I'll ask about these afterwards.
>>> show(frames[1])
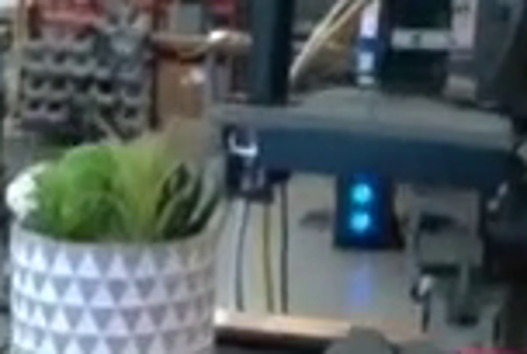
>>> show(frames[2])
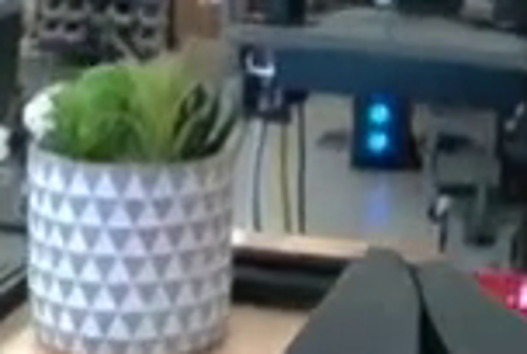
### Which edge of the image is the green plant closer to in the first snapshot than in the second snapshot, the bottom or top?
Bottom

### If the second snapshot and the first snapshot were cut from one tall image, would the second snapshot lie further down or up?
Down

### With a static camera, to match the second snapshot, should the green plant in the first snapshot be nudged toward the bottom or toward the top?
Toward the top

